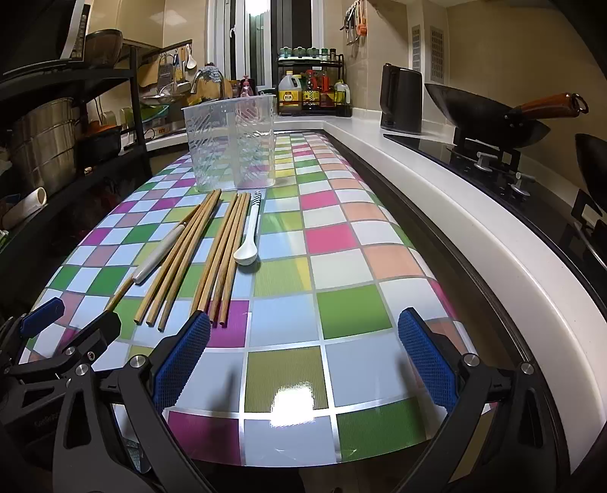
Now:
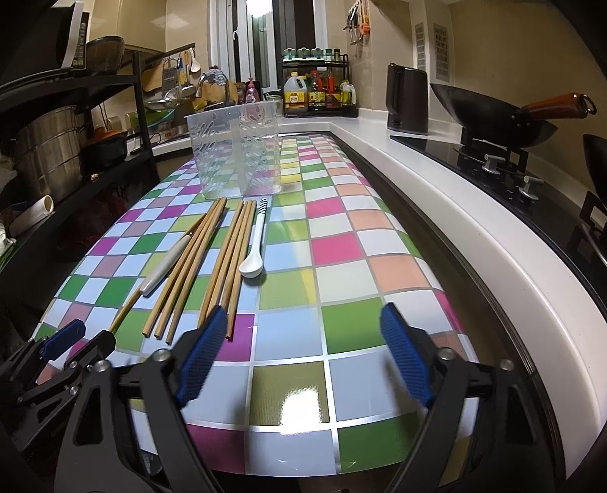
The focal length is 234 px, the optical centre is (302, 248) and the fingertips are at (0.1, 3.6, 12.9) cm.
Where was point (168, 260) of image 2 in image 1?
[161, 249]
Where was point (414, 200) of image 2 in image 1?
[408, 195]
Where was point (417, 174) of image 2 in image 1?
[412, 170]
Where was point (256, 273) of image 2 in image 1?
[250, 261]
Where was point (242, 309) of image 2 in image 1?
[237, 296]
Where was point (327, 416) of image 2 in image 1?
[325, 402]
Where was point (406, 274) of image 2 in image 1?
[400, 263]
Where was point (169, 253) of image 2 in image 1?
[162, 242]
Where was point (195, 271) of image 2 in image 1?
[189, 259]
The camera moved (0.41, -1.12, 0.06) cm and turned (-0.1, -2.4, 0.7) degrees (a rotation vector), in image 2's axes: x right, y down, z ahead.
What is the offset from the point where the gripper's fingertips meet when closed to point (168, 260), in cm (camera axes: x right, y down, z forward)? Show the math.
In image 1: (161, 249)
Lens distortion: too large to triangulate
Depth by eye ≈ 22.7 cm
Right of the camera ≈ -14.8 cm
Down from the camera ≈ 1.3 cm
From the fingertips = (right, down, depth) - fingertips = (-14.8, 1.3, 22.7) - (0.1, 3.6, 12.9) = (-14.9, -2.3, 9.8) cm
If I closed now, would that point be between the fingertips? no
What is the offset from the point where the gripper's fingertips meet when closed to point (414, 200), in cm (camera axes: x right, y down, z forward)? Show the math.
In image 1: (408, 195)
Lens distortion: too large to triangulate
Depth by eye ≈ 28.9 cm
Right of the camera ≈ 15.3 cm
Down from the camera ≈ -6.6 cm
From the fingertips = (right, down, depth) - fingertips = (15.3, -6.6, 28.9) - (0.1, 3.6, 12.9) = (15.2, -10.2, 16.0) cm
If I closed now, would that point be between the fingertips? no
